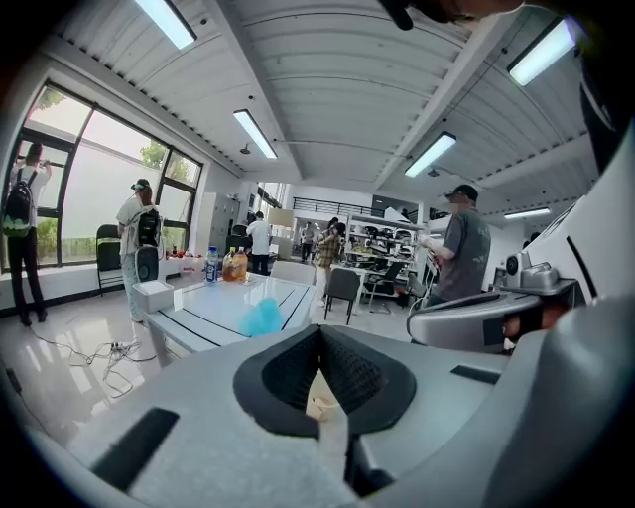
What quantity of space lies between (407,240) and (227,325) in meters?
3.70

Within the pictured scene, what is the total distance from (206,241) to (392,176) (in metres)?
4.46

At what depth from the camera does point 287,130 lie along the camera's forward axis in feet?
6.86

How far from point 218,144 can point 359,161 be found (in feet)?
10.12

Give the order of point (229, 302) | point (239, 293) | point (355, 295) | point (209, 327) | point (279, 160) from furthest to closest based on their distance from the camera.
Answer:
1. point (279, 160)
2. point (355, 295)
3. point (239, 293)
4. point (229, 302)
5. point (209, 327)

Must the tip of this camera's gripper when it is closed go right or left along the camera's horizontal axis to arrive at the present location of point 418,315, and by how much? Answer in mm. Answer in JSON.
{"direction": "right", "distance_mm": 77}

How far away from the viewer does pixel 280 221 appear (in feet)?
14.86

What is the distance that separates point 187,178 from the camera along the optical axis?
2.54 meters

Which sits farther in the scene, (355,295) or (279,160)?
(279,160)

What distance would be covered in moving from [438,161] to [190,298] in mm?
3645

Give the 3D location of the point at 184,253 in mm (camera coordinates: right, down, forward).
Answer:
(-2857, 16, 2595)

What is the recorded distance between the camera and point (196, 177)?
2771 mm

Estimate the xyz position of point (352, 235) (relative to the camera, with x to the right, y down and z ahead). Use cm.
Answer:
(78.5, -38.7, 332.3)

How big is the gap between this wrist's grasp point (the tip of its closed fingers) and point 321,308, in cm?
261.8

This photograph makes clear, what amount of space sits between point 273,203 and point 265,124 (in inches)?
110.95

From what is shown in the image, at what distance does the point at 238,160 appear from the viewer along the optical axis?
327.8 centimetres

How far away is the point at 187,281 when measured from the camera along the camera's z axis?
238.9cm

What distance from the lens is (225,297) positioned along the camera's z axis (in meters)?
0.63

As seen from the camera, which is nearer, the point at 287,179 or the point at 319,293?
the point at 319,293

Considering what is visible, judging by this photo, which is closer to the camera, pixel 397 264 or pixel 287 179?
pixel 397 264

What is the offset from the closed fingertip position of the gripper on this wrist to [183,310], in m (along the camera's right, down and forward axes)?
(-0.503, 0.158, 0.314)

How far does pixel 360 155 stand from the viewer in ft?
8.50

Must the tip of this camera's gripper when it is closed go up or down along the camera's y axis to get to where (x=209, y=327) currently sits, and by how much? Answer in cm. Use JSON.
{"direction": "down", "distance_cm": 18.6}

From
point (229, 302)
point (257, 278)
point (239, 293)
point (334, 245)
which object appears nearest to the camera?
point (229, 302)

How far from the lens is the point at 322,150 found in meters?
2.63

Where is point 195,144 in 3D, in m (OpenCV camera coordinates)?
(-2.444, -2.181, 2.125)

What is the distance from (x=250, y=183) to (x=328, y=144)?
3035 millimetres
